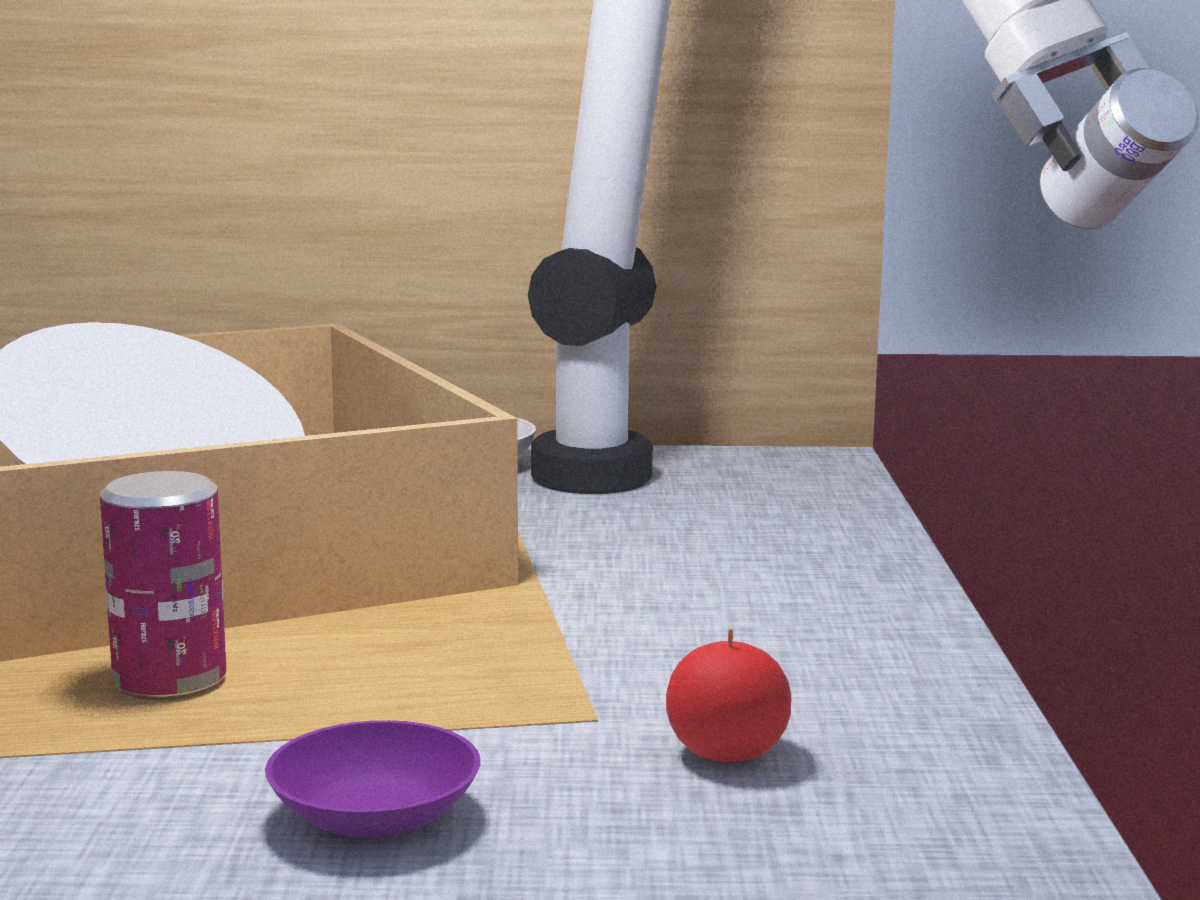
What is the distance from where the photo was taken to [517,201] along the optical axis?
5.205 feet

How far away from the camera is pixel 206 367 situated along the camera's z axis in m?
1.308

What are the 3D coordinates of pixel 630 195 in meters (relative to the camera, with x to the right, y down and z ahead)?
(0.025, -0.207, 1.374)

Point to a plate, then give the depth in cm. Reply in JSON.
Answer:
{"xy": [129, 394], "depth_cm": 126.5}

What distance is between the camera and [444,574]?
115.8 centimetres

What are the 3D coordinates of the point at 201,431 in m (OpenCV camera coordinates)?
(-0.297, -0.014, 1.260)

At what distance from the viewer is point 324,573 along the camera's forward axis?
1.119 m

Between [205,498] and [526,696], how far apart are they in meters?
0.218

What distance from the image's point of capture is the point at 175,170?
1.579 m

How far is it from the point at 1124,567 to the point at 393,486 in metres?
2.663

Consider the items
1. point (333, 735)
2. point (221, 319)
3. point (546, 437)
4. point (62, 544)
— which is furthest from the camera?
point (221, 319)

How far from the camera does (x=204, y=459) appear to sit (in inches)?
41.93

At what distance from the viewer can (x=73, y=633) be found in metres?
1.053

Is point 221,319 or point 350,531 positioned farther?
point 221,319

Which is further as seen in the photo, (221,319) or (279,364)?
(221,319)

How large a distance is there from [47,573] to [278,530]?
14.5cm

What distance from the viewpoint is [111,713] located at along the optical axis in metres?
0.962

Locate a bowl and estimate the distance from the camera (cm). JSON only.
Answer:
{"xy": [373, 776], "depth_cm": 87.4}

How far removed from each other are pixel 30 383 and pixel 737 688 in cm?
61.4
